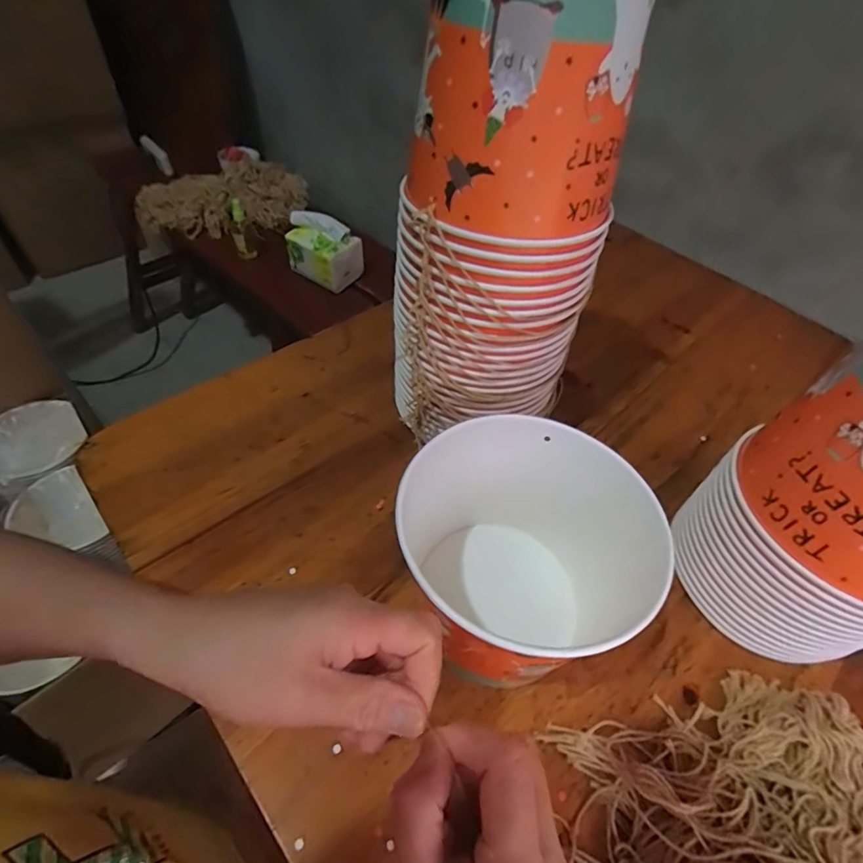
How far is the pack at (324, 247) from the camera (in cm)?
101.0
